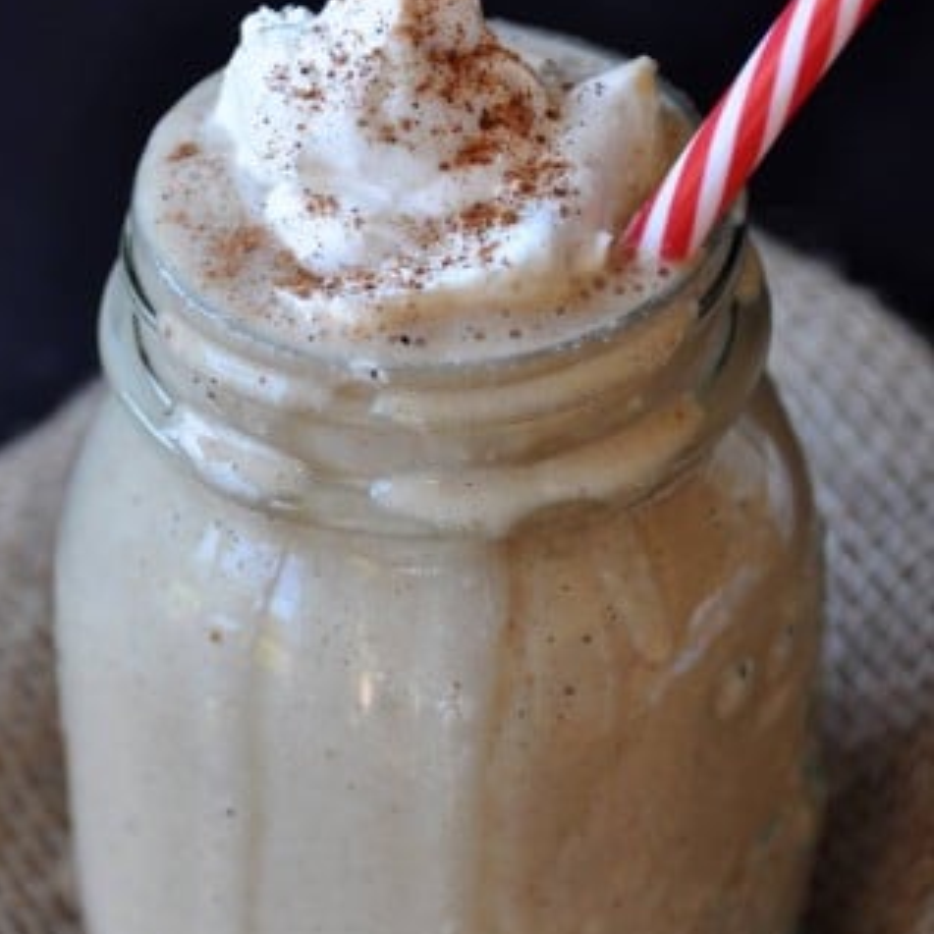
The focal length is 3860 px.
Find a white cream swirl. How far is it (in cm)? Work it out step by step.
Location: (428, 139)
Edge pixels: (216, 98), (646, 187)
Apparent span = √((646 − 216)² + (187 − 98)²) = 439 px
Real span ≈ 4.6 cm
Depth = focal length × real span / apparent span = 3860 × 4.6 / 439 = 40.4 cm
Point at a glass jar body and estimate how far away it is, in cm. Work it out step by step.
Location: (443, 823)
Edge pixels: (78, 858), (814, 788)
Apparent span = √((814 − 78)² + (858 − 788)²) = 739 px
Real span ≈ 8.1 cm
Depth = focal length × real span / apparent span = 3860 × 8.1 / 739 = 42.3 cm
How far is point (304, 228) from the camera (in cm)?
39.8
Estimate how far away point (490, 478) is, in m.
0.39
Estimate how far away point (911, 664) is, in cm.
49.2
